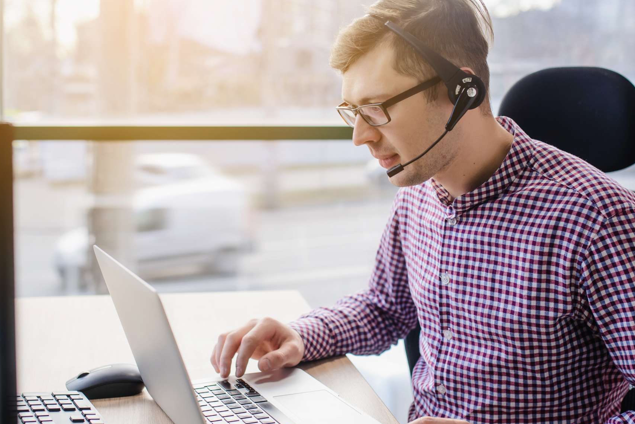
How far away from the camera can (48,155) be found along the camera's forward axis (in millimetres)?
2577

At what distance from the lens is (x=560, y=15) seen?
8.23 feet

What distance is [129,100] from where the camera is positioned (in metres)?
2.62

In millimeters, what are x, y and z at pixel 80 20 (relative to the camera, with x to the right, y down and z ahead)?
(-789, -636, 2544)

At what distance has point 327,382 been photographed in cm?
112

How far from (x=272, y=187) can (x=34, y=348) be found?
148 cm

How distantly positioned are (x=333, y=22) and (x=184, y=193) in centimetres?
78

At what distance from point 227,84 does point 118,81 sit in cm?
37

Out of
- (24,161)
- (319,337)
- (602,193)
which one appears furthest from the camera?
(24,161)

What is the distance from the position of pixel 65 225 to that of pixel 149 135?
79 cm

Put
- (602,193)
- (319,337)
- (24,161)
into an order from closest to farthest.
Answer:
(602,193), (319,337), (24,161)

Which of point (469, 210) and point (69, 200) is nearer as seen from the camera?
point (469, 210)

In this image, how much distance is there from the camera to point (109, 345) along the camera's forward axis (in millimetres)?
1307

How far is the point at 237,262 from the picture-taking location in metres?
2.74

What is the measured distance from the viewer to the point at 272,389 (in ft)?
3.45

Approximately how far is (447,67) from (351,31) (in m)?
0.16

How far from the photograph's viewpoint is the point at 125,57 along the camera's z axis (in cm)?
258

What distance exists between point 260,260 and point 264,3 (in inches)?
35.3

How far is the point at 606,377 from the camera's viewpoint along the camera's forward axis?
1.11 m

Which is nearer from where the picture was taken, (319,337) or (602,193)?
(602,193)

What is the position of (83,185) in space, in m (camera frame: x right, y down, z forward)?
(-0.80, -0.09, 2.62)

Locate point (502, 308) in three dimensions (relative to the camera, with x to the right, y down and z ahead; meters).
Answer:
(0.27, 0.14, 1.10)

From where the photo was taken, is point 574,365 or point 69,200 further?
point 69,200
